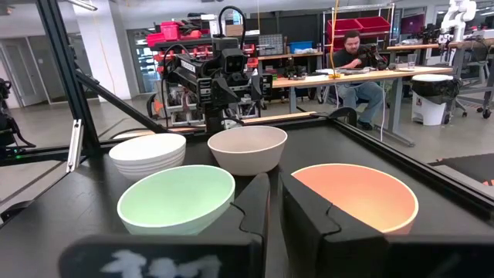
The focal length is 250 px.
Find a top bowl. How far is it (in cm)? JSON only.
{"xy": [148, 149], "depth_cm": 52.1}
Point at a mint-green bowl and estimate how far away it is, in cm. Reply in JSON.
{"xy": [172, 204], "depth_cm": 38.1}
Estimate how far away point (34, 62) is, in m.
4.605
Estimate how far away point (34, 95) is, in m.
4.688
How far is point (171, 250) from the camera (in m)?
0.035
